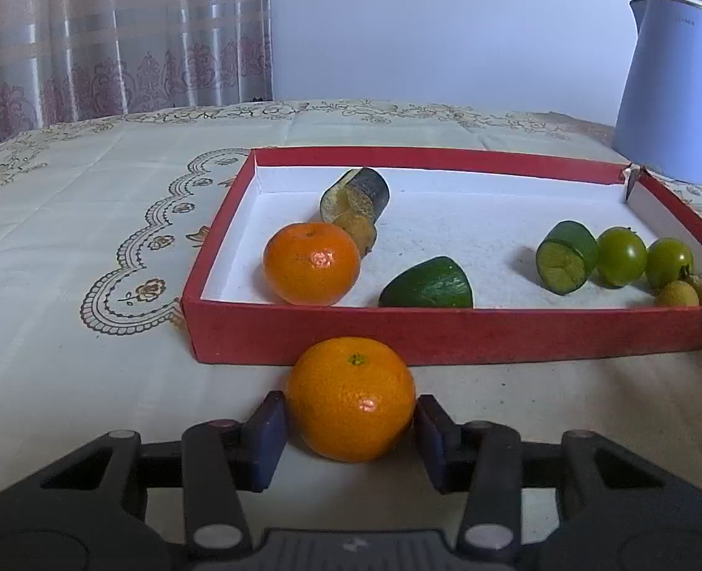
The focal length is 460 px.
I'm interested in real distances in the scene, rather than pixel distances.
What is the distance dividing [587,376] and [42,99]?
93.6cm

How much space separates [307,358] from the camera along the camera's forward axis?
0.467 feet

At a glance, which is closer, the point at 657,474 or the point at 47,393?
the point at 657,474

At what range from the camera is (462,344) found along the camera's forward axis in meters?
0.180

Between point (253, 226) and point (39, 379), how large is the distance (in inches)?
6.29

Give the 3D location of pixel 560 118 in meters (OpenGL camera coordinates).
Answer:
(0.315, 0.251, -0.613)

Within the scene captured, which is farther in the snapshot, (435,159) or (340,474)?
(435,159)

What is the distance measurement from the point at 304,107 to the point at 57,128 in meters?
0.369

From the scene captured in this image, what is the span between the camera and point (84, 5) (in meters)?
0.691

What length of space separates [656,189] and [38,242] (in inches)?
18.32

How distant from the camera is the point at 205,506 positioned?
0.067 meters

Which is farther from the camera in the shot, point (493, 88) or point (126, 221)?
point (493, 88)

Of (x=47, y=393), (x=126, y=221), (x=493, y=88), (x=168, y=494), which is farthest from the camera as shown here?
(x=493, y=88)

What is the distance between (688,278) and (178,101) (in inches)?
44.55

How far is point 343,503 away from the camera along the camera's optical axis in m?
0.135

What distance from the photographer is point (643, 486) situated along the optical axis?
0.066 meters

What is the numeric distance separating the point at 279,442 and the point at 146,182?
1.018 feet

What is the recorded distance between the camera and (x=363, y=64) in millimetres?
1130

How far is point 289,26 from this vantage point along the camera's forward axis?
114.1cm

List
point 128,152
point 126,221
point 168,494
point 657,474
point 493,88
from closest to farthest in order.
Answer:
1. point 657,474
2. point 168,494
3. point 126,221
4. point 128,152
5. point 493,88

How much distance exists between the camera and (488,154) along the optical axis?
1.070 ft

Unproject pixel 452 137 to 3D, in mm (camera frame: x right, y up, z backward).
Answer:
(110, 161, -477)

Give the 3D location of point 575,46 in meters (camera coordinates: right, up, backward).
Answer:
(0.534, 0.573, -0.907)
